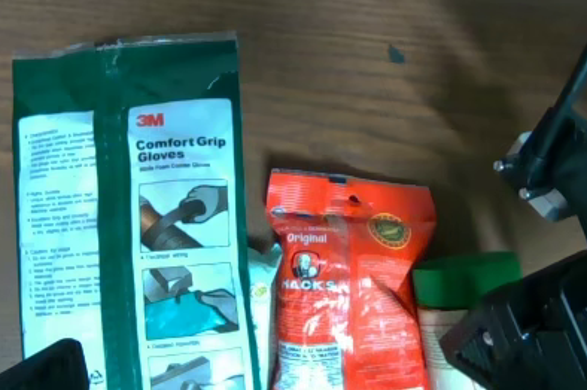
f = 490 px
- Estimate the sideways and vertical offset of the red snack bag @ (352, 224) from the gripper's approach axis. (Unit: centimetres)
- Right by 4.0 centimeters, down by 7.5 centimeters.
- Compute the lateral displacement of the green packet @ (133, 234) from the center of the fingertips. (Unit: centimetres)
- Left by 8.6 centimeters.
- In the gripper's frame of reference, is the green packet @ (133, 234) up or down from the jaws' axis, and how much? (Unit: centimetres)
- Down by 6.5 centimeters.
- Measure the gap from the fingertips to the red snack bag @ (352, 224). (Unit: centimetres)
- 21.1 centimeters.
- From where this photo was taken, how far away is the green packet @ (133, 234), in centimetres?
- 26.9 centimeters.
